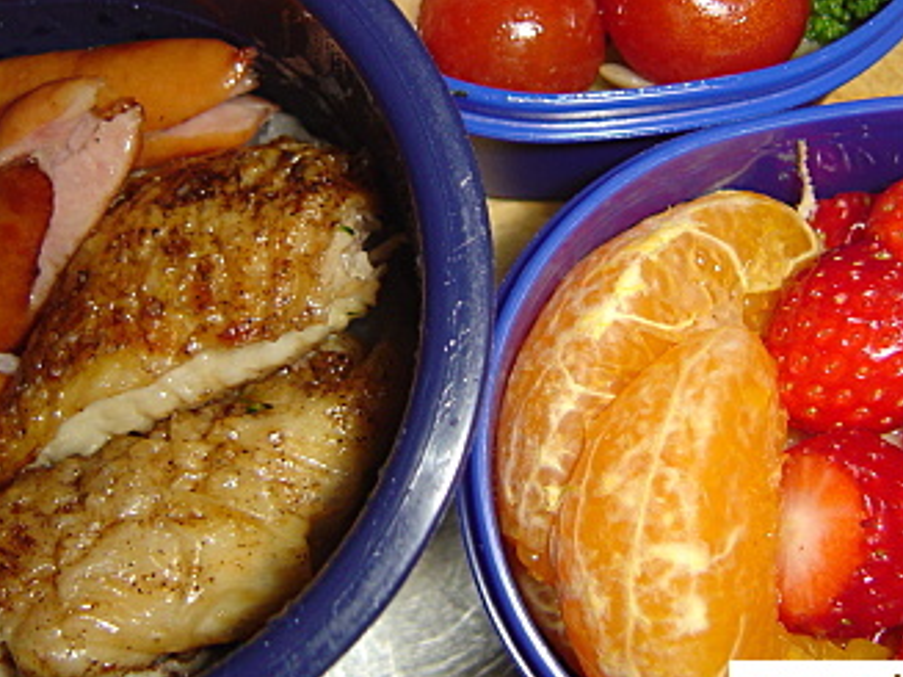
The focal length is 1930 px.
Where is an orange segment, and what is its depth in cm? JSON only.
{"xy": [628, 335], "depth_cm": 26.3}
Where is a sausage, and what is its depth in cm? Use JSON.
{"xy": [117, 64], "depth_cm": 26.2}
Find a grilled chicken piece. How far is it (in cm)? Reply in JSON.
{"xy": [186, 299], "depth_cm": 24.7}
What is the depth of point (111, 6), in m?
0.263
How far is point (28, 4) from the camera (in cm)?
26.1
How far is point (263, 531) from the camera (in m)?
0.240
